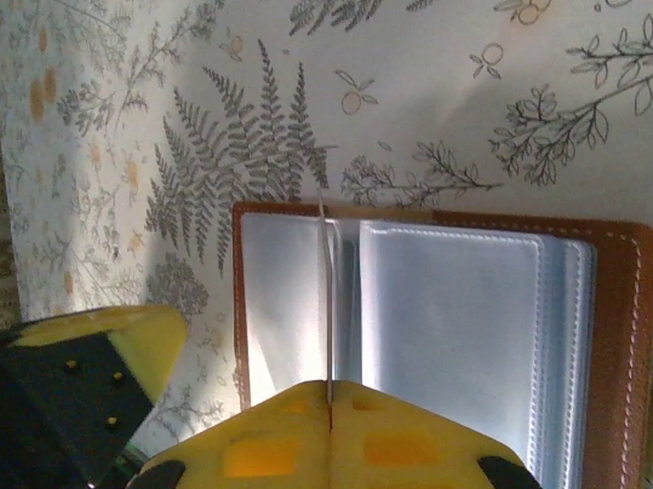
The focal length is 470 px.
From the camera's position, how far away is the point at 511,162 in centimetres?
12.9

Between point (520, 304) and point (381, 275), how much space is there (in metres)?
0.04

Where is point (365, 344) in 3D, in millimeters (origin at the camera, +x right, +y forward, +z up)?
(13, 162, -34)

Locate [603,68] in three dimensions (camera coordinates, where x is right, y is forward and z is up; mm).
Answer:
(66, 111, 42)

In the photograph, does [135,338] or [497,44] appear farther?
[135,338]

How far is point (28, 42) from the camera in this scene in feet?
1.33

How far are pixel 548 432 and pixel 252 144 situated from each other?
0.15 metres

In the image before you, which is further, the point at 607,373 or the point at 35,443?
the point at 35,443

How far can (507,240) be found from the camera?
0.12m

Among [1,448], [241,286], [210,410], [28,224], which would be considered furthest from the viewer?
[28,224]

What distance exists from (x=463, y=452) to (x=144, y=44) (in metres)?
0.27

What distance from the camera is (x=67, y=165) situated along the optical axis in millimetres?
371

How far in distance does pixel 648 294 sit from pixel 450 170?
0.06m

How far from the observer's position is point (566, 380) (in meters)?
0.12

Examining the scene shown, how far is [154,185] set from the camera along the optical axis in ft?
0.90

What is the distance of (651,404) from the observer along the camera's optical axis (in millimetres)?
113

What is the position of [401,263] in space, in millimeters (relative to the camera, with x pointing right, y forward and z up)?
(23, 148, -6)

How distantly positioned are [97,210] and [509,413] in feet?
1.01

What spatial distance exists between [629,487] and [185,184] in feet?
0.72

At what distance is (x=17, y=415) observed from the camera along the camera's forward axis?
170 mm

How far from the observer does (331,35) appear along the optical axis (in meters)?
0.17

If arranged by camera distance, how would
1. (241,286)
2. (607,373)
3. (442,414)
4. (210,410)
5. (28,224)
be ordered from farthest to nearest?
(28,224)
(210,410)
(241,286)
(442,414)
(607,373)

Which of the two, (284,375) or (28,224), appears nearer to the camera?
(284,375)
